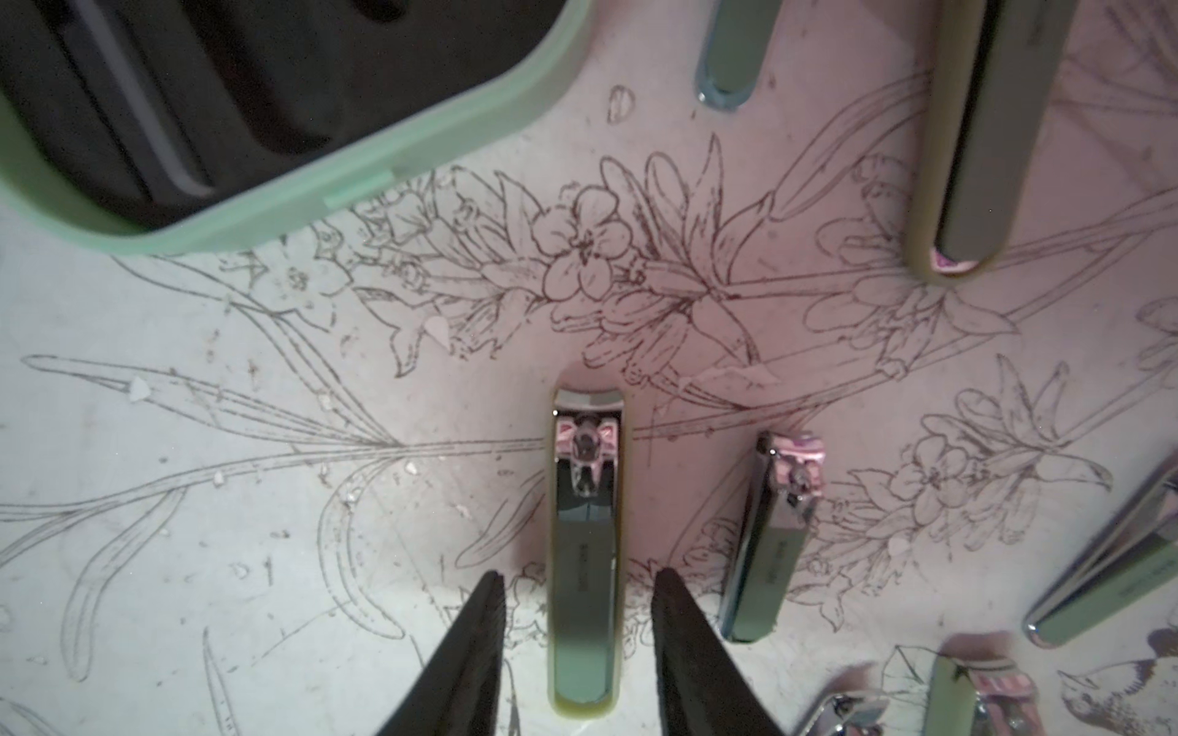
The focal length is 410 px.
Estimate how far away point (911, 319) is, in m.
0.094
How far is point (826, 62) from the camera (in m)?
0.082
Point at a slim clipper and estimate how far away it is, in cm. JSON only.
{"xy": [584, 541], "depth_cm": 9.0}
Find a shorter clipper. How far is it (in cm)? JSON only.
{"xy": [774, 541], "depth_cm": 9.4}
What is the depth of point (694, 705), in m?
0.066
